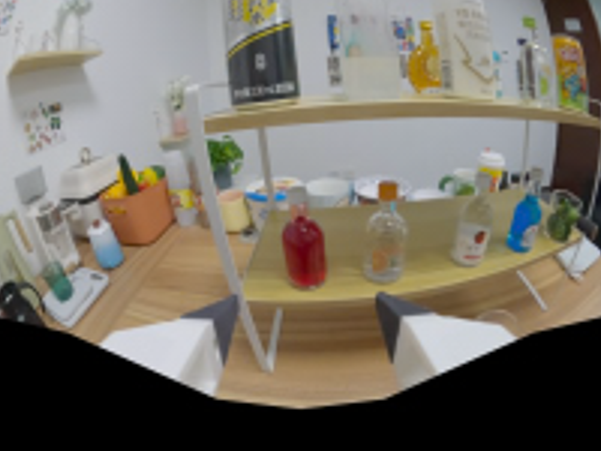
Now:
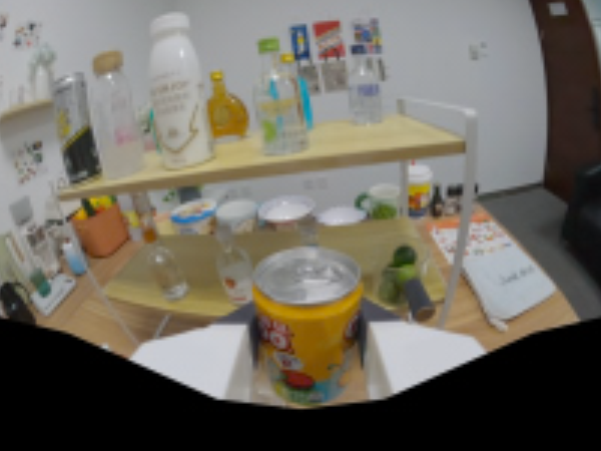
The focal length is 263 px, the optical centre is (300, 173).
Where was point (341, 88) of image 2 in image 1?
hidden
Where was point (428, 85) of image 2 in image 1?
hidden
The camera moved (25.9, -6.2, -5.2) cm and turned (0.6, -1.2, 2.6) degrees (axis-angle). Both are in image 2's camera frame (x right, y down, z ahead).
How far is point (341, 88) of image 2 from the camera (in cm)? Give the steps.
Match in image 1: hidden, so can't triangulate
Estimated depth ~ 189.9 cm
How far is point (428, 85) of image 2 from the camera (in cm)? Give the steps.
Match in image 1: hidden, so can't triangulate
Estimated depth ~ 182.9 cm
